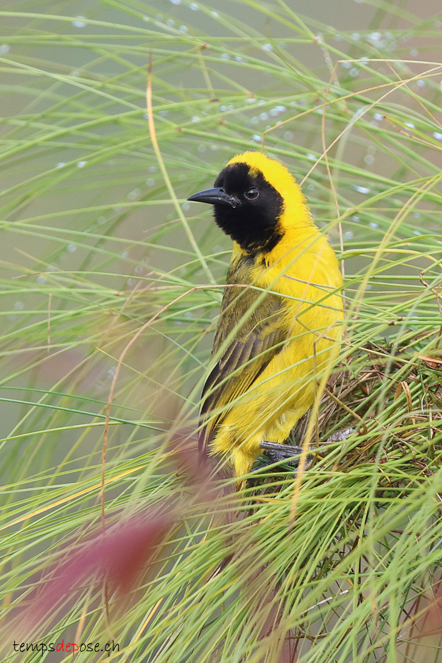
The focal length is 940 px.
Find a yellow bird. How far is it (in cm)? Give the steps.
Pixel: (268, 311)
Endpoints: (246, 472), (275, 163)
Apparent size = sqrt((275 - 246)**2 + (472 - 163)**2) = 310 px
Actual size ~ 10.0 cm
Depth = focal length * actual size / apparent size = 940 * 10.0 / 310 = 30.3 cm
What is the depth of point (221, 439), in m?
0.310
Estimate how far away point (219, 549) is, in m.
0.222
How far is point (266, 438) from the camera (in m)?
0.304
